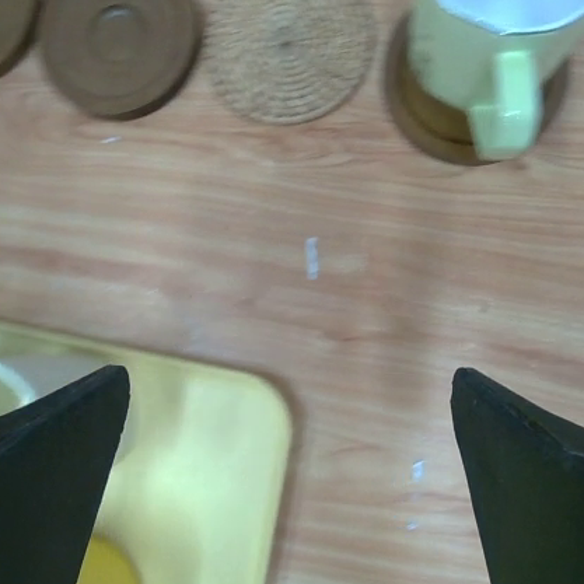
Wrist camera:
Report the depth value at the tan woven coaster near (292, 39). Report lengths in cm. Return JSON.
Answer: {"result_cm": 34.0}
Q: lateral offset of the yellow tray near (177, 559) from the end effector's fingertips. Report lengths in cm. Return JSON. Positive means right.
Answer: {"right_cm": -7.6}
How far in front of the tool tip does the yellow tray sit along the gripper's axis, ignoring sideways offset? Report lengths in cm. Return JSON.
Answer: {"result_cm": 1.8}
